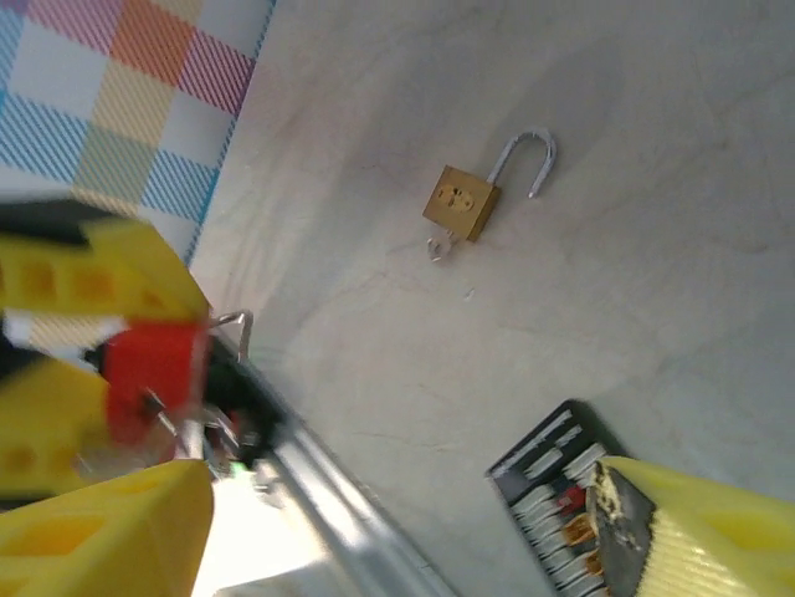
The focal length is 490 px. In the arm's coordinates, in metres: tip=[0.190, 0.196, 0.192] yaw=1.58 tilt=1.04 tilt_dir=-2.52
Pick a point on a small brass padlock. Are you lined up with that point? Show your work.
Small brass padlock: pixel (462, 202)
Where the gripper would land if lowered straight down: (685, 468)
Gap right in the image ~ -0.098 m
Gap up in the image ~ 0.169 m
Image right, in the arm's axes = (cos(yaw), sin(yaw)) = (cos(1.58), sin(1.58)) = (-0.009, 1.000)
Image up, in the arm's axes = (-sin(yaw), cos(yaw)) = (-1.000, -0.009)
Move = gap right * image right + gap up * image up = -0.098 * (-0.009, 1.000) + 0.169 * (-1.000, -0.009) = (-0.168, -0.100) m
Target = tip + move = (0.190, 0.196) + (-0.168, -0.100) = (0.022, 0.096) m
Distance to move = sqrt((-0.168)**2 + (-0.100)**2) = 0.196 m
Lined up (within 0.02 m)? 0.196 >= 0.02, so no
